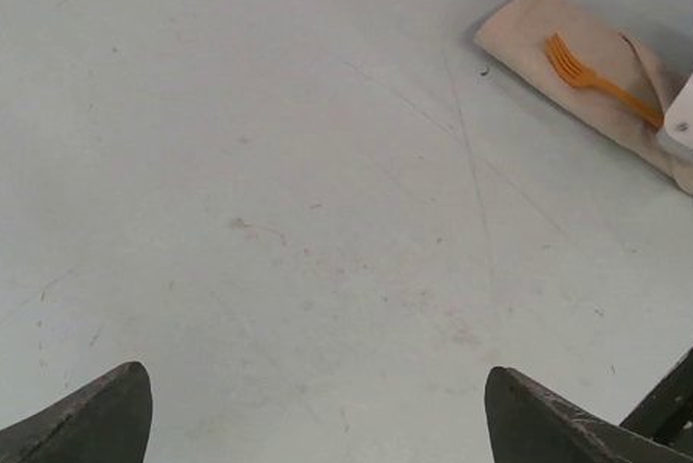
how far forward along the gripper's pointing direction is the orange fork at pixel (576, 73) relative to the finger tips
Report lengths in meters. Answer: Still 0.373 meters.
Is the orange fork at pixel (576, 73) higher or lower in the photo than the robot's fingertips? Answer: The orange fork at pixel (576, 73) is higher in the photo.
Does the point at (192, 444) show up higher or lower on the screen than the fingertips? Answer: In the photo, the point at (192, 444) appears lower than the fingertips.
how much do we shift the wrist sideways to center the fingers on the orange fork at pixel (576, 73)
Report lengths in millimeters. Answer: Estimate: 201 millimeters to the right.
